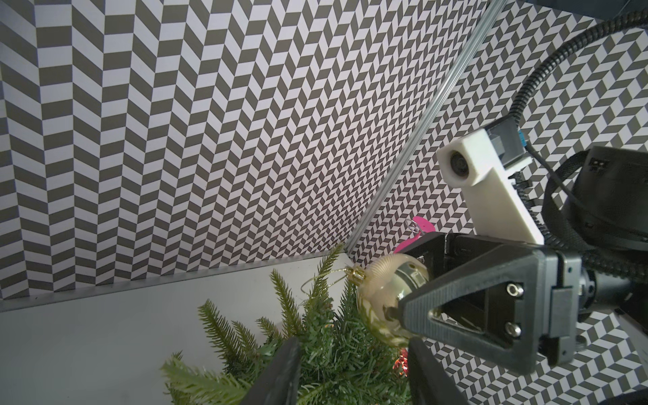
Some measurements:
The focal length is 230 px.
Operator: Give the depth of the surface at (205, 96) relative to the camera. Answer in centimeters. Roughly is fine. Just the number.
Robot: 37
Operator: Find the distance between the surface at (84, 135) and the camera. Answer in centimeters. Roughly is fine. Just the number.
Robot: 31
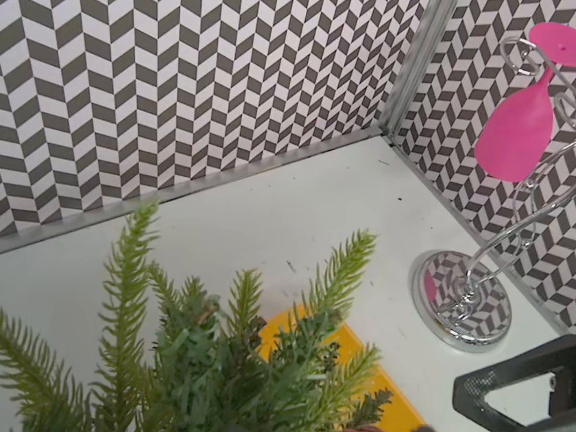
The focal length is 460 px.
Operator: Give the depth of the surface at (302, 134) relative to the camera. Answer in centimeters. Roughly is fine. Just the number.
Robot: 74
Operator: Find the distance between the surface at (323, 84) and the camera. Answer in centimeters. Roughly is fine. Just the number.
Robot: 67
